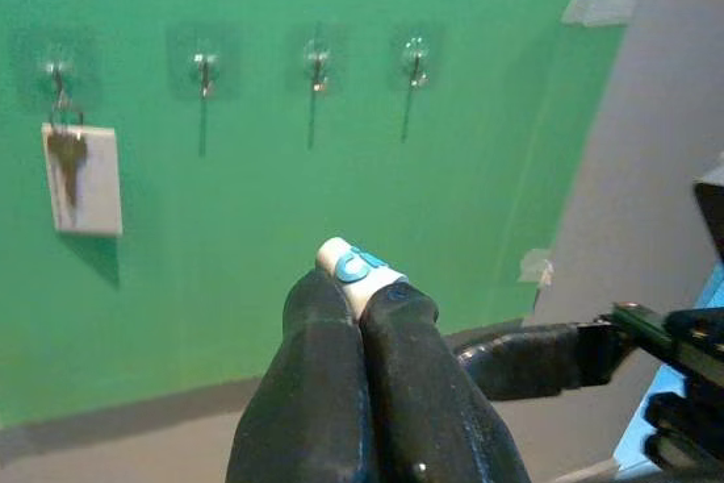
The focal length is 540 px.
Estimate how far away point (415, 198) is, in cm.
52.9
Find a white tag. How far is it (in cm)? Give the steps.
Position in the image: (82, 179)
Opposite edges: (47, 182), (118, 177)
Span in the image = sqrt((118 - 47)**2 + (182 - 177)**2) = 71 px
Actual span ~ 4.8 cm
Distance = focal length * actual span / span in the image = 540 * 4.8 / 71 = 36.5 cm
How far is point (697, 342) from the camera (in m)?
0.166
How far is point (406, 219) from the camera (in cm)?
53.6
